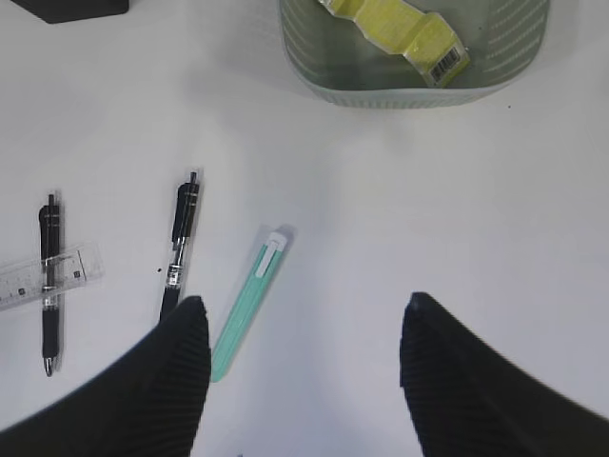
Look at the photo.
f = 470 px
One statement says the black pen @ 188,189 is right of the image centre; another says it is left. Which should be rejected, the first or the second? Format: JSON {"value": "the first"}
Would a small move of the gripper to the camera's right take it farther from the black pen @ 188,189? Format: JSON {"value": "yes"}
